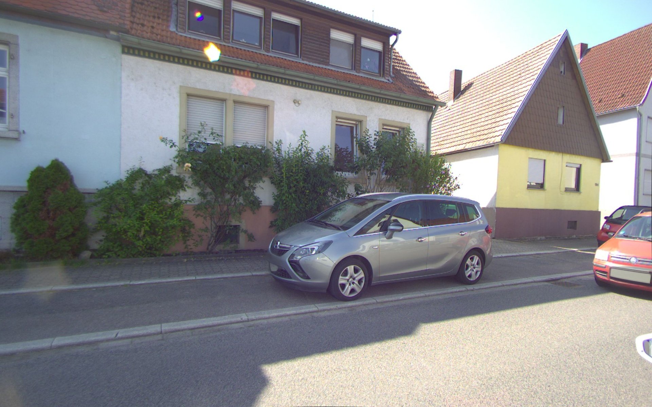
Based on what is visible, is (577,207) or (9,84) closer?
(9,84)

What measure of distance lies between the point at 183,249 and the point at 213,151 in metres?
2.34

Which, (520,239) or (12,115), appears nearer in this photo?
(12,115)

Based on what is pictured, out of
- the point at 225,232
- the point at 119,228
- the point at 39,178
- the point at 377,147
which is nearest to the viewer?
the point at 39,178

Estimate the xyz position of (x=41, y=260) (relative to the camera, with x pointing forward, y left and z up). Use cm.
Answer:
(613, 525, -96)

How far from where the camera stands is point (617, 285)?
261 inches

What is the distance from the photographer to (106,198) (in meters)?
6.86

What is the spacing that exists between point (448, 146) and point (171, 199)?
484 inches

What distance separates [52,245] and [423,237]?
687 centimetres

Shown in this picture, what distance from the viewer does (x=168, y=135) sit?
774 centimetres

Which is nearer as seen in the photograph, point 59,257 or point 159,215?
point 59,257

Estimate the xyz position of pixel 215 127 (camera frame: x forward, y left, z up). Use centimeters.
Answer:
(831, 281, 189)

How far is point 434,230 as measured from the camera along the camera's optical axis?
19.4 feet

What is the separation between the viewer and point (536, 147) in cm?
1391

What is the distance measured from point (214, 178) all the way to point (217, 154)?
1.77ft

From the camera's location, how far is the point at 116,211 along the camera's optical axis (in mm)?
7112

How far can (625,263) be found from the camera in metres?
6.21

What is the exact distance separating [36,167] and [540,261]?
1139 cm

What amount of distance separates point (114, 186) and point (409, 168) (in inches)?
314

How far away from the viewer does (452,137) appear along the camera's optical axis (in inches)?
615

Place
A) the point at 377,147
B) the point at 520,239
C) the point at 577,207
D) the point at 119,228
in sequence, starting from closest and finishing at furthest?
the point at 119,228 < the point at 377,147 < the point at 520,239 < the point at 577,207

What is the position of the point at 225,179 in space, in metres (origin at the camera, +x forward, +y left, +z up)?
(7.81, 2.39, 0.58)

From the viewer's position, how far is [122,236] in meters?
7.29
